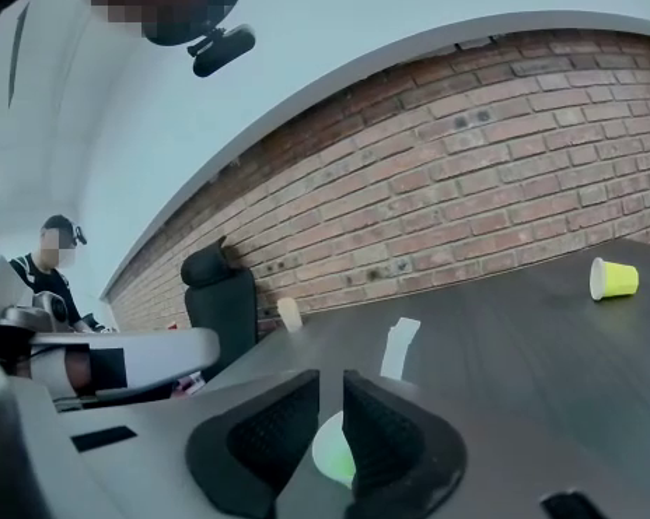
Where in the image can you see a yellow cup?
[615,279]

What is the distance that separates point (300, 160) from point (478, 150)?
521 millimetres

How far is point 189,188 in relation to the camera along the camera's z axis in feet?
2.539

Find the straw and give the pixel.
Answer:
(397, 349)

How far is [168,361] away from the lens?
0.285 ft

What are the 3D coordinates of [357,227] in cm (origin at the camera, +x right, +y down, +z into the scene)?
(9.8, -9.6, 61.6)

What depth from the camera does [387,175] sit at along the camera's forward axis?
551mm

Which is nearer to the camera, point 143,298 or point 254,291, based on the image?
point 254,291

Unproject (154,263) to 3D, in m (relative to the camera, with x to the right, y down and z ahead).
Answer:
(-1.152, 0.023, 1.214)

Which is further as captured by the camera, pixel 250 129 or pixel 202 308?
pixel 202 308

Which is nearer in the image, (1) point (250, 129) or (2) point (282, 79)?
(2) point (282, 79)

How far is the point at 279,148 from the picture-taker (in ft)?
2.199

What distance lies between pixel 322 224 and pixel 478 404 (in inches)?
23.19

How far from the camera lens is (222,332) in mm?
749

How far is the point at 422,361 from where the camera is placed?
292 millimetres

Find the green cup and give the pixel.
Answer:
[334, 451]

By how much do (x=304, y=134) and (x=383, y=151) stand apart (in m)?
0.262

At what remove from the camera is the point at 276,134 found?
2.173 feet

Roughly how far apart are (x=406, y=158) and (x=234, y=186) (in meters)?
0.640

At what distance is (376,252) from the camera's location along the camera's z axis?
1.995 ft
